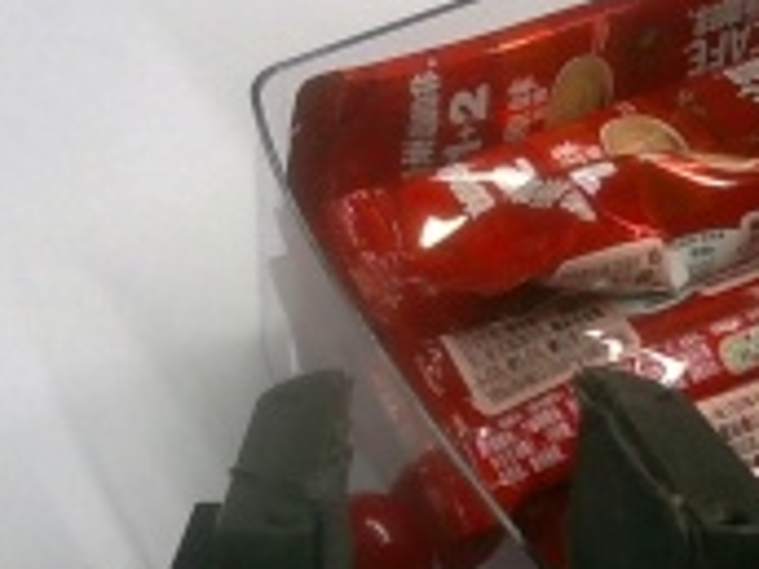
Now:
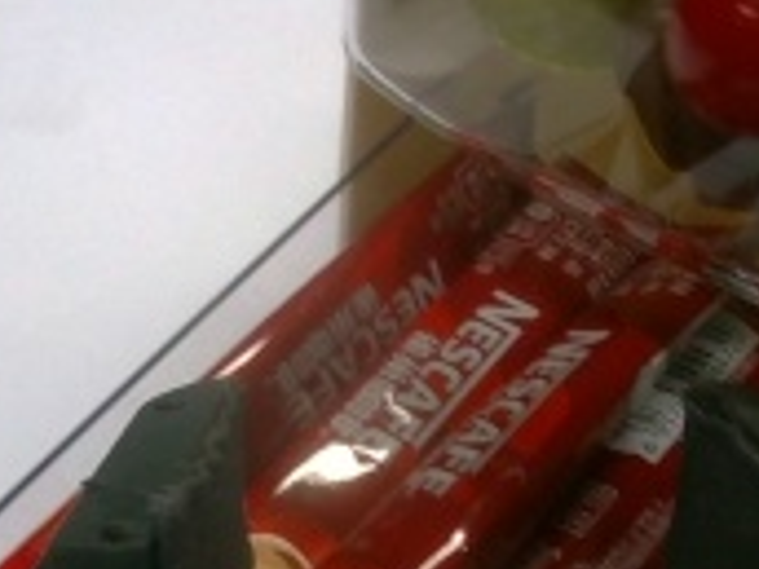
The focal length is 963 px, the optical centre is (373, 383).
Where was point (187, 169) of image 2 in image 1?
out of view
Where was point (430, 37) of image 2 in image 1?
out of view
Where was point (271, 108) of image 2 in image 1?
out of view
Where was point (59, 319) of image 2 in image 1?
[392, 13]
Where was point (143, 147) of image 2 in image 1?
out of view
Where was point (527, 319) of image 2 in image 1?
out of view
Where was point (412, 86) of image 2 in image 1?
out of view
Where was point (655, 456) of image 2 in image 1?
out of view
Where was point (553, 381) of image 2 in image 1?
out of view
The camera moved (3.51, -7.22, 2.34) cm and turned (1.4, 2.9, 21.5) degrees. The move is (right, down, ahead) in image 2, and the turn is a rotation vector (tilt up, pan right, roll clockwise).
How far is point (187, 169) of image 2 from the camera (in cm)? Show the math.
In image 1: out of view, so can't triangulate
Depth ≈ 28.9 cm
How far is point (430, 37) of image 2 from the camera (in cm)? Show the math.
In image 1: out of view, so can't triangulate
Depth ≈ 12.6 cm
